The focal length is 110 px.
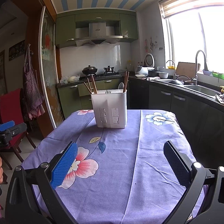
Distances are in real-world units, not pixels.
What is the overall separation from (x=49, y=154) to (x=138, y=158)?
1.054 feet

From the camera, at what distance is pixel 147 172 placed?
243mm

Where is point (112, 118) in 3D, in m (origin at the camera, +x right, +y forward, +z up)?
(0.002, 0.446, -0.028)

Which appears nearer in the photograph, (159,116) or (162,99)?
(159,116)

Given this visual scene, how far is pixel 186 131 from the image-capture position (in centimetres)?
74.8

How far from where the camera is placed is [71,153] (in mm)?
100

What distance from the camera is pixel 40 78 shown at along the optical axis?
1.12m

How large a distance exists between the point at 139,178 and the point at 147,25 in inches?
97.25

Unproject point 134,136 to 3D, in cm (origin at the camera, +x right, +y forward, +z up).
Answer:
(8.8, 39.3, -9.5)

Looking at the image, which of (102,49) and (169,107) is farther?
(102,49)

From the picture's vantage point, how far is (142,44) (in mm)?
1905

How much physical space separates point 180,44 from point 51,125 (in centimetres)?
239.2

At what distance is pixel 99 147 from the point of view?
1.192 ft

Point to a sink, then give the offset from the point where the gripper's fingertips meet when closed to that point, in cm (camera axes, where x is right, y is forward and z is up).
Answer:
(197, 88), offset (94.8, 75.4, 31.5)

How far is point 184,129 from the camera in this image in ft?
2.50

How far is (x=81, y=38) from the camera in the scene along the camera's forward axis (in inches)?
63.20

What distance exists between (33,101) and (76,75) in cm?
116.8

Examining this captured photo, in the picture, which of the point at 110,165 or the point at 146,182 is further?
the point at 110,165
